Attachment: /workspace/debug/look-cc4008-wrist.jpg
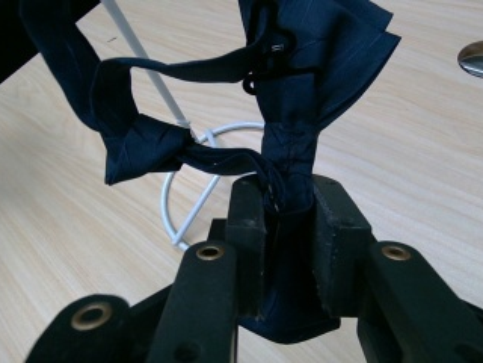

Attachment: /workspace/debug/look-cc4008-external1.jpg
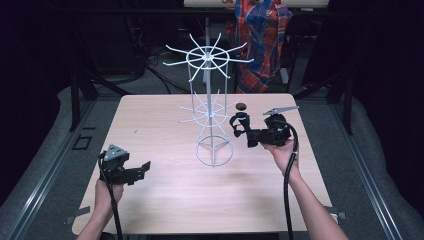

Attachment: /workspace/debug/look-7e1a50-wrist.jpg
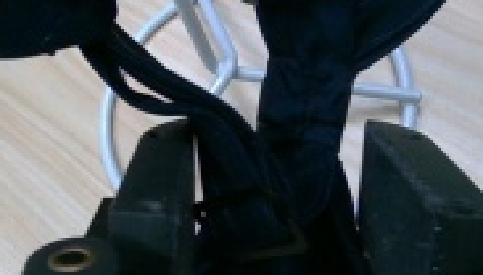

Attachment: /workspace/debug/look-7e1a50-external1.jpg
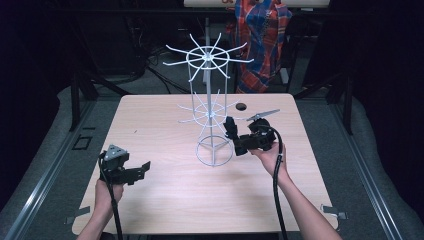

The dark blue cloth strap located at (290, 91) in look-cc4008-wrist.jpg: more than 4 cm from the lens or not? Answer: yes
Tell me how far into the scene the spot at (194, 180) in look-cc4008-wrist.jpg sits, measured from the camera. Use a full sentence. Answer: The spot at (194, 180) in look-cc4008-wrist.jpg sits 30.6 cm from the camera.
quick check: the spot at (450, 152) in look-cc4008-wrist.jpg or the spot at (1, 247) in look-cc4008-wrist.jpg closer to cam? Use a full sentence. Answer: The nearer to the camera, of the spot at (450, 152) in look-cc4008-wrist.jpg and the spot at (1, 247) in look-cc4008-wrist.jpg, is the spot at (450, 152) in look-cc4008-wrist.jpg.
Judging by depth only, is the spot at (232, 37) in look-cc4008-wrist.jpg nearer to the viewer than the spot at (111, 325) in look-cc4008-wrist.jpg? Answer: no
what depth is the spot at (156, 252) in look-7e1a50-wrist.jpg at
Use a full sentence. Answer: The spot at (156, 252) in look-7e1a50-wrist.jpg lies at roughly 7.3 cm from the camera.
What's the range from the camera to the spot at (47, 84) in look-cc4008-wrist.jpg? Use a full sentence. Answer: In camera coordinates, the spot at (47, 84) in look-cc4008-wrist.jpg has a depth of 46.1 cm.
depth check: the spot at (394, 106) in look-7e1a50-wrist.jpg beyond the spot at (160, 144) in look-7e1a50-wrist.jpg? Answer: yes
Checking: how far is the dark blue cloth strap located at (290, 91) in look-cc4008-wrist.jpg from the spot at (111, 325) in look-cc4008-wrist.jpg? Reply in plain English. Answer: Straight-line distance, the dark blue cloth strap located at (290, 91) in look-cc4008-wrist.jpg to the spot at (111, 325) in look-cc4008-wrist.jpg: 6.7 cm.
